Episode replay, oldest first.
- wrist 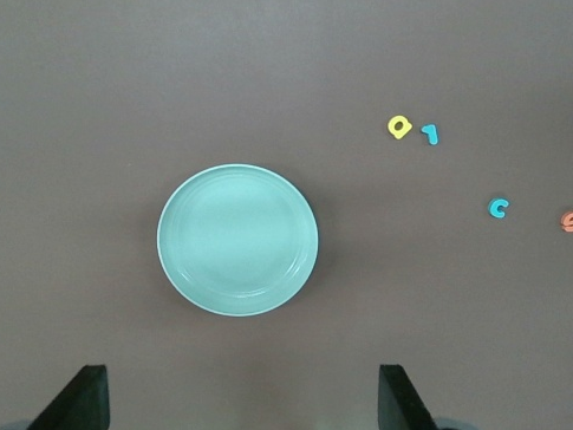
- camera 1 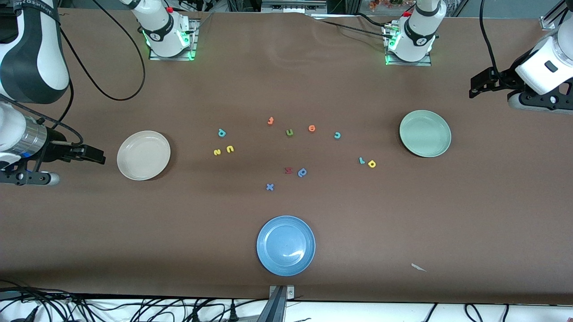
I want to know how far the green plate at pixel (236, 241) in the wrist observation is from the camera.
~23.0 inches.

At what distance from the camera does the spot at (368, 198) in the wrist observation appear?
~22.9 inches.

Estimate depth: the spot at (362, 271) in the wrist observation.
~23.9 inches.

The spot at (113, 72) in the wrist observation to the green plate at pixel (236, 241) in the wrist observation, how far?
~9.9 inches.

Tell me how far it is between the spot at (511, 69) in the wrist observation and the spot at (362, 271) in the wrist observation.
~12.0 inches.

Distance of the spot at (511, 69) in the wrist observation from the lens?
~21.5 inches.

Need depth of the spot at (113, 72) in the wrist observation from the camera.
~20.6 inches.

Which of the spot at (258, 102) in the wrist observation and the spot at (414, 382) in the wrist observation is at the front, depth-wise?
The spot at (258, 102) in the wrist observation.

